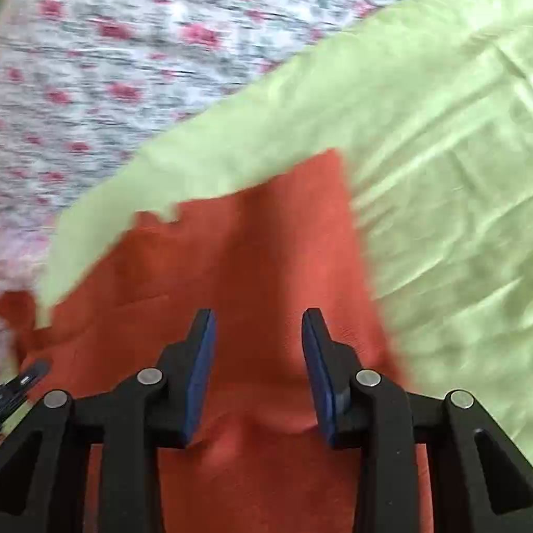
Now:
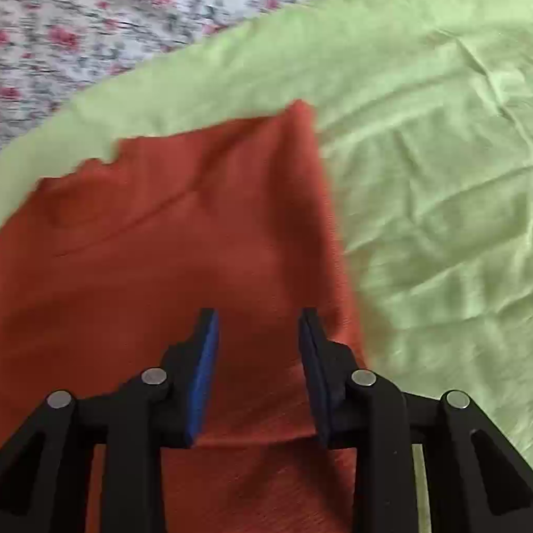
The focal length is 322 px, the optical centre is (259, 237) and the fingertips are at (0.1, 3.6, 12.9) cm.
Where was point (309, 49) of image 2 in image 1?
[360, 76]
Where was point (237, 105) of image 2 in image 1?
[304, 143]
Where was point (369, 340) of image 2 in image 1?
[436, 357]
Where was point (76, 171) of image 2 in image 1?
[157, 214]
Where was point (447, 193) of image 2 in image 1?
[504, 208]
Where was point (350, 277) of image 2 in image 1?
[421, 299]
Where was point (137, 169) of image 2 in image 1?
[218, 211]
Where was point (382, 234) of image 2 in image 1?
[448, 254]
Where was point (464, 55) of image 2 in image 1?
[503, 60]
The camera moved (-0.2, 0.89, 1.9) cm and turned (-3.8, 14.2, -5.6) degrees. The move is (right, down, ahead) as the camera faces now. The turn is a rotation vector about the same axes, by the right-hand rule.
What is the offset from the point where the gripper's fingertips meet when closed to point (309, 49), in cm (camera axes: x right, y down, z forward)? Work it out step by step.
Same point in image 1: (360, 76)
Lens distortion: too large to triangulate
Depth ~ 25.7 cm
Right of the camera ~ 4.6 cm
Down from the camera ~ -17.3 cm
Offset = (right, down, depth) - fingertips = (4.6, -17.3, 25.7) - (0.1, 3.6, 12.9) = (4.5, -20.9, 12.8) cm
Is that point where the fingertips would close? no
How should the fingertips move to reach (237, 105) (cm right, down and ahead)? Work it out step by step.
Same point in image 1: (304, 143)
Lens distortion: too large to triangulate
Depth ~ 25.5 cm
Right of the camera ~ -1.8 cm
Down from the camera ~ -11.1 cm
Offset = (right, down, depth) - fingertips = (-1.8, -11.1, 25.5) - (0.1, 3.6, 12.9) = (-1.9, -14.7, 12.6) cm
Is that point where the fingertips would close? no
